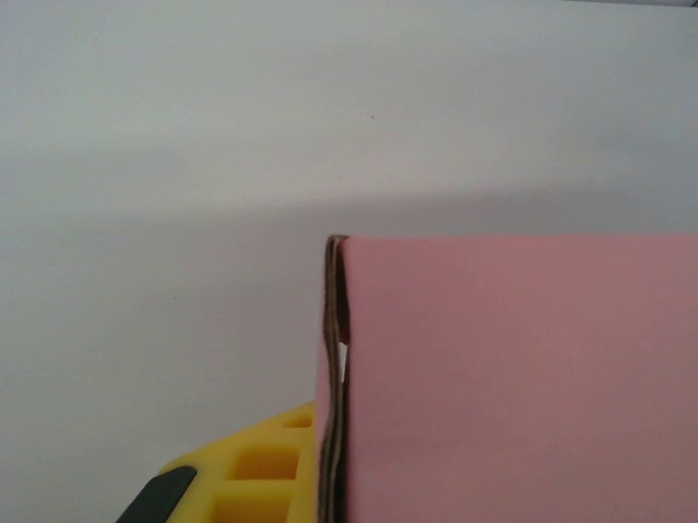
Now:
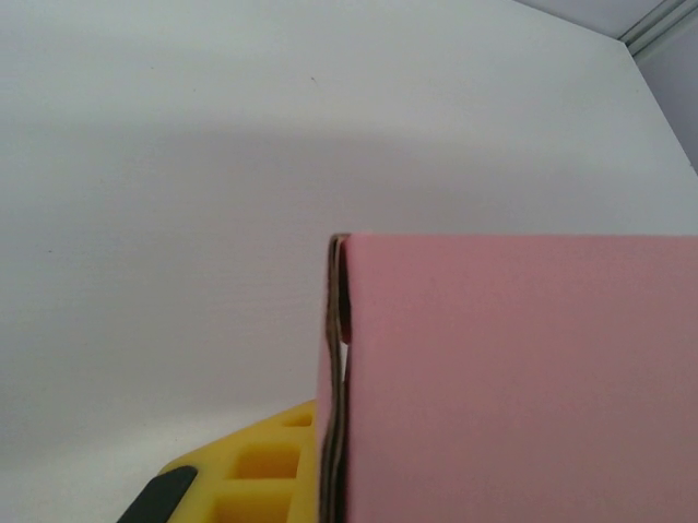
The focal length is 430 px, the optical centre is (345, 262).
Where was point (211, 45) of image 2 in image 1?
[279, 107]
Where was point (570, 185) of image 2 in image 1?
[660, 163]
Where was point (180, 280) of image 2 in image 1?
[280, 308]
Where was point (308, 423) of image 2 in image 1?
on the gripper
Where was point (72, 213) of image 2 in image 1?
[188, 264]
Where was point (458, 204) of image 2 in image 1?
[533, 203]
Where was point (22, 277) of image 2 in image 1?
[157, 320]
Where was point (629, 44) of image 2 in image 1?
out of view
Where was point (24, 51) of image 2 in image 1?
[141, 146]
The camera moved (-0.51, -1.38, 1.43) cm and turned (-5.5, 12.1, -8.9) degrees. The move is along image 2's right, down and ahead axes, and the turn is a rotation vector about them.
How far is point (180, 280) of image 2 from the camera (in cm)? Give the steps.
Match in image 1: (280, 308)
Lens distortion: small
Without the rotation = (280, 308) rotated by (5.5, -12.1, 8.9) degrees = (180, 250)
Parallax in y = 250 − 280 = -30 px
Pixels from centre = 250 − 262 = -12 px
Depth = (focal length × move down − pixels from centre × move ahead) / parallax = (430 × (-1.38) − (-12) × 1.43) / (-30) = (-593.4 − (-17.16)) / (-30) = -576.24 / (-30) = 19.2 cm
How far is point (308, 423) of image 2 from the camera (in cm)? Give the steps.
Match in image 1: it moves with the camera, so can't triangulate
Depth ≈ 7.9 cm
